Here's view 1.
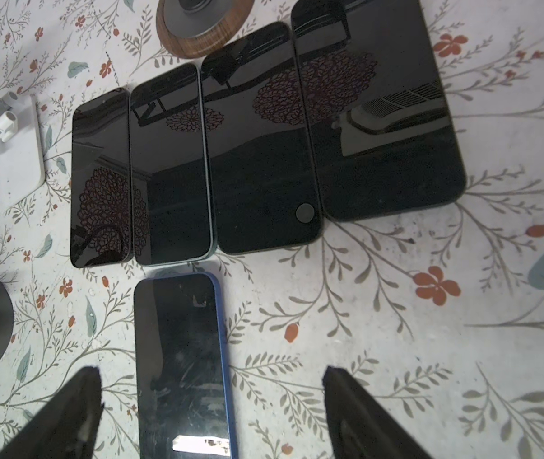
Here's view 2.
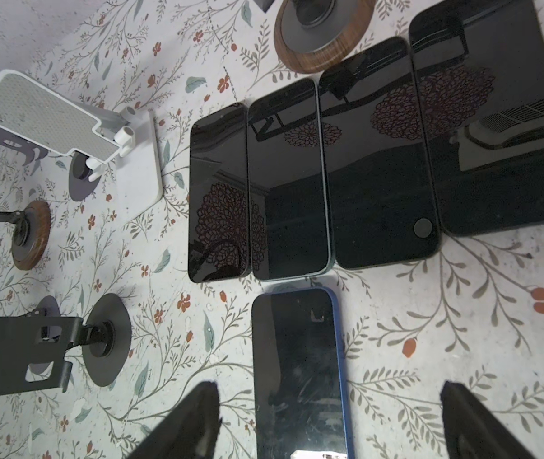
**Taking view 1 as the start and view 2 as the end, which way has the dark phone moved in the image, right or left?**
right

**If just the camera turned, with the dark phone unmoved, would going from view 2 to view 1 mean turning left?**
no

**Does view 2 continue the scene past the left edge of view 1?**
yes

